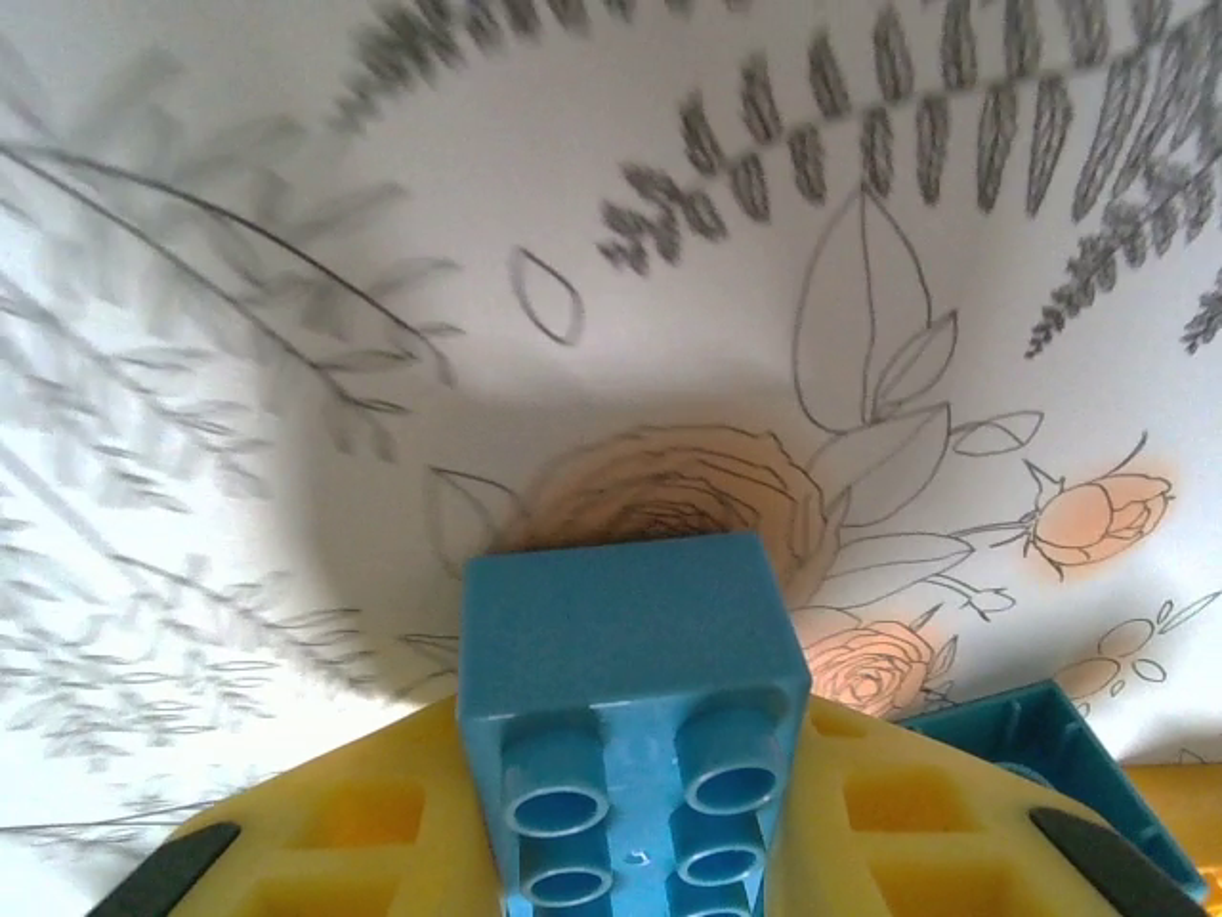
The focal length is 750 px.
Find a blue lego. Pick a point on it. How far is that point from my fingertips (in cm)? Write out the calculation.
Where the fingertips would meet: pixel (631, 731), depth ≈ 9.4 cm
Blue lego: pixel (634, 679), depth ≈ 6.7 cm
Forward = object depth - fingertip depth = 6.7 - 9.4 = -2.7 cm
Right of the fingertips ≈ 0.0 cm
Down from the fingertips ≈ -1.5 cm
Straight-line distance = √(forward² + right² + down²) = √((-2.7)² + 0.0² + (-1.5)²) = 3.1 cm
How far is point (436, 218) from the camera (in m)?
0.058
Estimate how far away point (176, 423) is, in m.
0.065
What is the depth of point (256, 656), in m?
0.084
